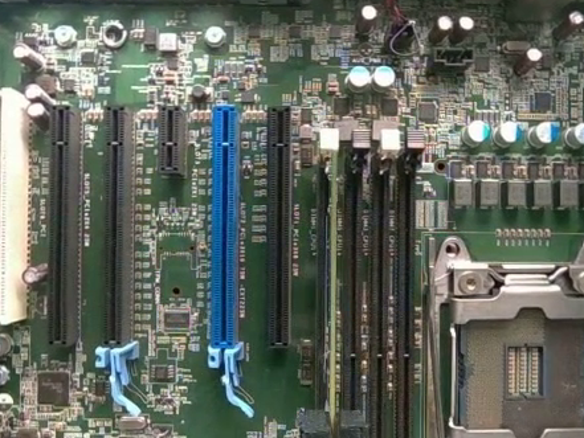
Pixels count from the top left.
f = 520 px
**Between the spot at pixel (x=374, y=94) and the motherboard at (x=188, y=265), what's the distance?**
3.9 inches.

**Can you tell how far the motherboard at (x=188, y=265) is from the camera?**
8.1 inches.

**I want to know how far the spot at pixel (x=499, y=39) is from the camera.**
8.2 inches.

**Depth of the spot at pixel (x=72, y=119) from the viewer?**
7.9 inches.

